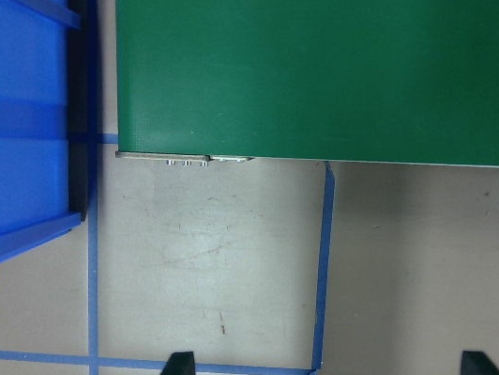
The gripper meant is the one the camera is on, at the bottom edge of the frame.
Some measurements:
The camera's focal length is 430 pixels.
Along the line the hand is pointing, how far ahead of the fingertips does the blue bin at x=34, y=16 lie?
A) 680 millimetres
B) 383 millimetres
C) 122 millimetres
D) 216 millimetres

D

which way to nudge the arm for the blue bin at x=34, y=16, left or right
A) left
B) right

A

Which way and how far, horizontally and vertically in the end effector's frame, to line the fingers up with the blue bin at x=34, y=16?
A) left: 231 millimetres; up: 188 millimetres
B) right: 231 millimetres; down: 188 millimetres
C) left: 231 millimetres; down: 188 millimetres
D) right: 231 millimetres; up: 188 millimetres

A

